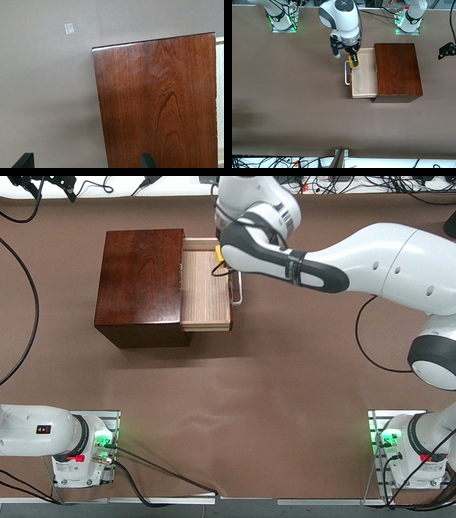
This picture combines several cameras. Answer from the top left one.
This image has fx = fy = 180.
Q: From fingertips to the box near <158, 111>, what's the distance in m? Digits only.
A: 0.264
